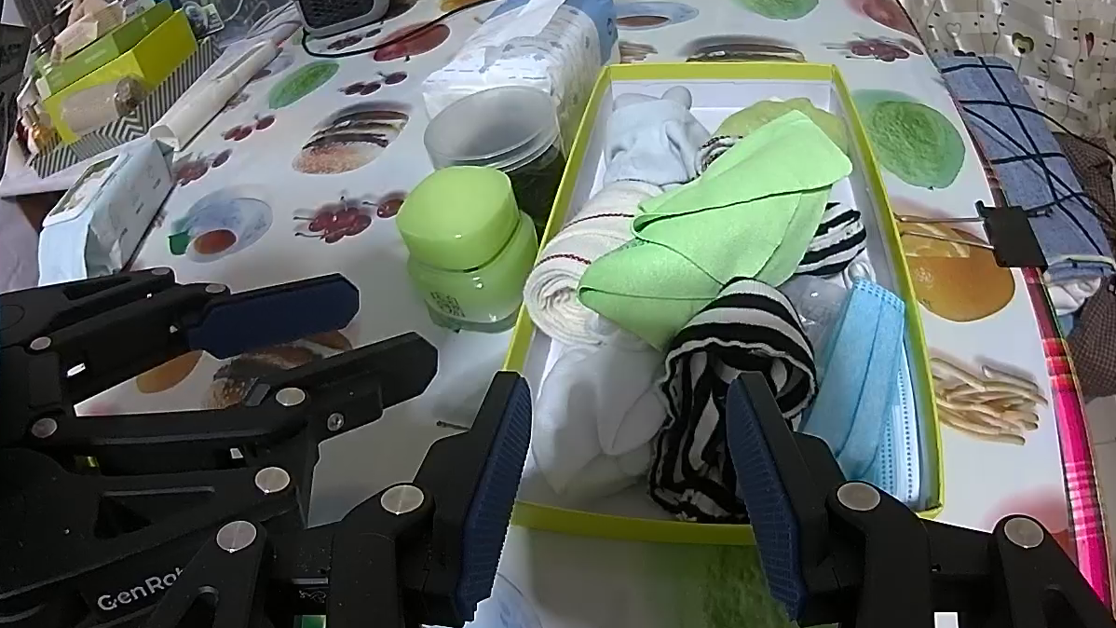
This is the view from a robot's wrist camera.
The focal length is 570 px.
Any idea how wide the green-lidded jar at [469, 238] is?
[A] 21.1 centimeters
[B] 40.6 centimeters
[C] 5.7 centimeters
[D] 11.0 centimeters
C
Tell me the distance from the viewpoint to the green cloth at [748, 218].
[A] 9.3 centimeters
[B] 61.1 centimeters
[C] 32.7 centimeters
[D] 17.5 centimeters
D
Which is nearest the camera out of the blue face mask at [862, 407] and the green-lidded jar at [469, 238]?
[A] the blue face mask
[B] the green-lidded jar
A
